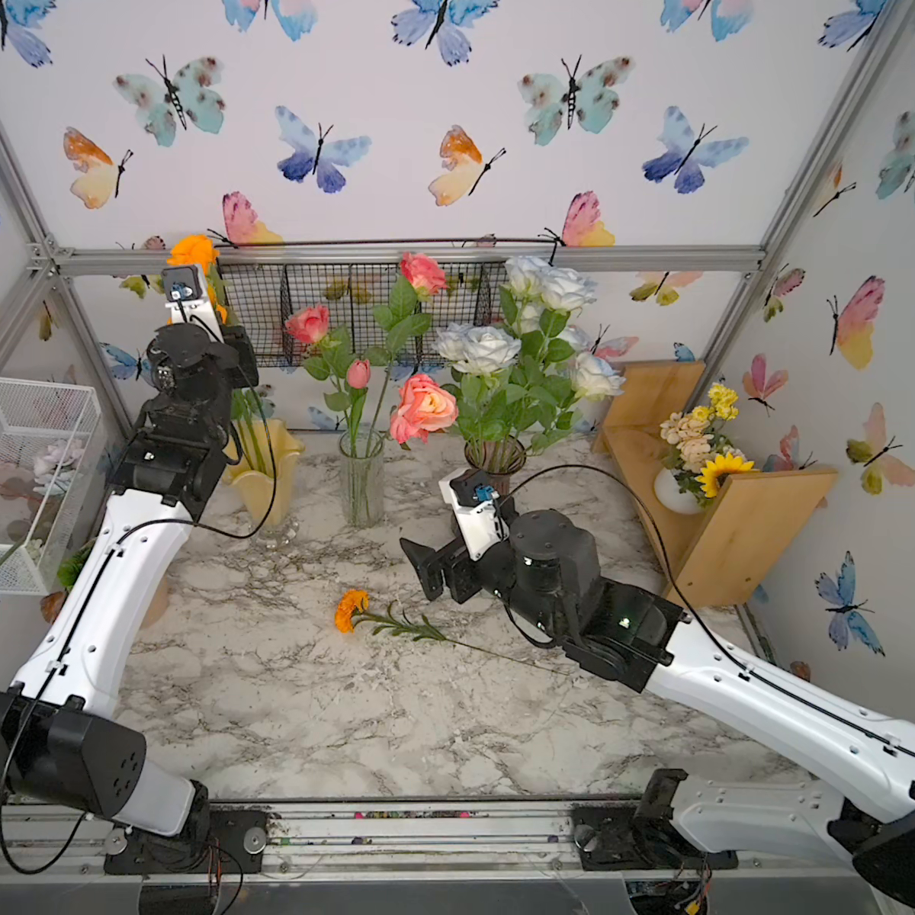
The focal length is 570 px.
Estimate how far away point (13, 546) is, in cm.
59.6
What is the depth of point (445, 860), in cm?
74.2
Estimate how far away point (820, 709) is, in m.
0.438
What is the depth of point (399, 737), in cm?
84.2
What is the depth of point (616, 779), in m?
0.808
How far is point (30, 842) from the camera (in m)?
0.765
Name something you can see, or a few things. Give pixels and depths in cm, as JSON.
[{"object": "pink rose lower small", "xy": [358, 372], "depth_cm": 87.2}, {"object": "pink rose pile top", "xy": [425, 408], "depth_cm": 66.6}, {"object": "white rose", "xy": [467, 347], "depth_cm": 76.2}, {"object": "white rose", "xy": [478, 349], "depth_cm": 76.2}, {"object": "aluminium base rail", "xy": [551, 852], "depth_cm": 74.9}, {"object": "wooden corner shelf", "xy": [720, 546], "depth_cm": 85.6}]
